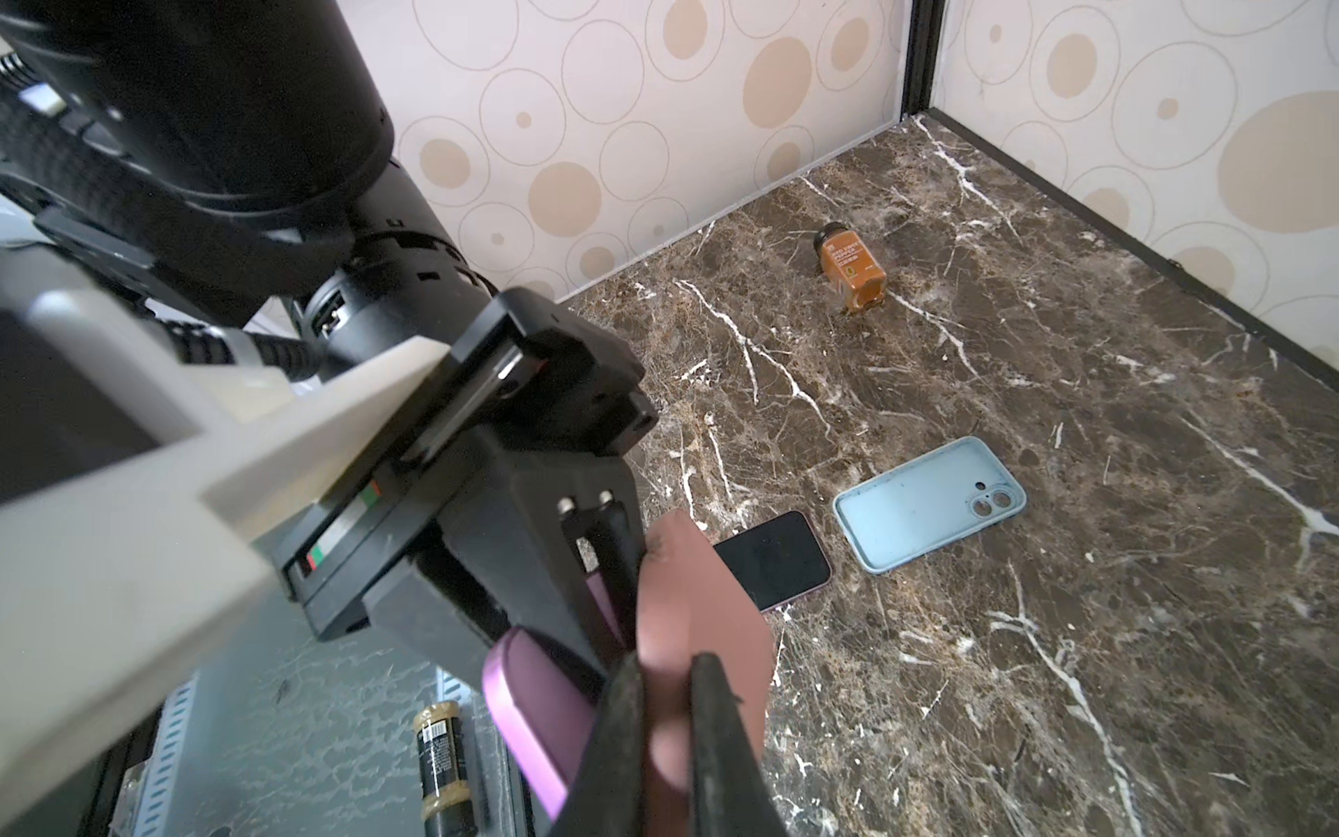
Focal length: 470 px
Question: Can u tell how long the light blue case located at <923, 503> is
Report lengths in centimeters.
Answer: 15.3 centimeters

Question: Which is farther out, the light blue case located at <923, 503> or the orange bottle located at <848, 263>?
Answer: the orange bottle

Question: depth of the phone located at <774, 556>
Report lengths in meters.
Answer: 0.440 meters

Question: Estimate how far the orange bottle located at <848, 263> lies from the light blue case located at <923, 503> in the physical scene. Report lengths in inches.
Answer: 10.4 inches

